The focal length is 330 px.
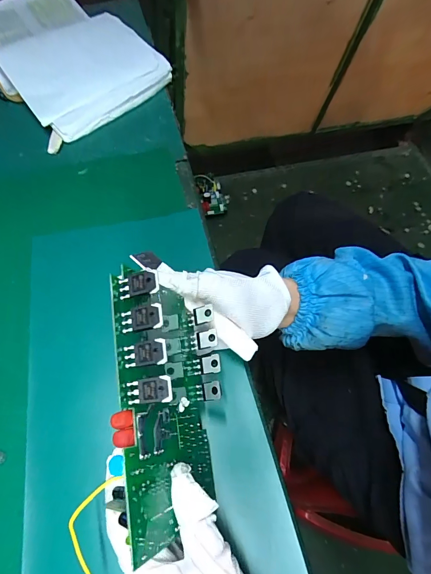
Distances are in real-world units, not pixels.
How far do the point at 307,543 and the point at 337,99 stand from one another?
1.244 meters

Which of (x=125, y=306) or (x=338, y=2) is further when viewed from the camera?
(x=338, y=2)

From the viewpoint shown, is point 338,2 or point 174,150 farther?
point 338,2

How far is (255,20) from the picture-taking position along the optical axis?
88.4cm

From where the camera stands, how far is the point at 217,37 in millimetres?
876

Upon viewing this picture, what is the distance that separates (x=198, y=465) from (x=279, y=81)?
107.5cm

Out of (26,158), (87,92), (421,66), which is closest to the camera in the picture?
(26,158)

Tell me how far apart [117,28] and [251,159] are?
2.252 ft

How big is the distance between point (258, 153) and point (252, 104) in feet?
0.611

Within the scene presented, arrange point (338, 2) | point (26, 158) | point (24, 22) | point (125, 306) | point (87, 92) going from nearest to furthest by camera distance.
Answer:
point (125, 306)
point (26, 158)
point (87, 92)
point (24, 22)
point (338, 2)

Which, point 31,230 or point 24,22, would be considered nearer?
point 31,230

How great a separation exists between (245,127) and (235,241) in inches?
12.90

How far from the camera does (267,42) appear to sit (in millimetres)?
951

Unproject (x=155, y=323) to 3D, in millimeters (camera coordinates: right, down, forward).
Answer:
(-37, 23, 193)

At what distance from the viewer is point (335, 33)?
3.097 feet

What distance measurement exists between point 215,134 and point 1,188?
0.754 m

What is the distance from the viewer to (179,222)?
430mm

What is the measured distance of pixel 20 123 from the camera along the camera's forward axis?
1.721 feet

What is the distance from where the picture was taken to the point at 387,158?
1368 mm

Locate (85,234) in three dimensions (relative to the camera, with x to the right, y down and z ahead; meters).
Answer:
(-0.164, -0.060, 0.406)

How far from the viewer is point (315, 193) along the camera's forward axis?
120.0 cm

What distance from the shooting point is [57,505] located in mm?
241

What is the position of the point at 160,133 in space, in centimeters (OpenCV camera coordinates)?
(-8.7, -22.2, 53.0)
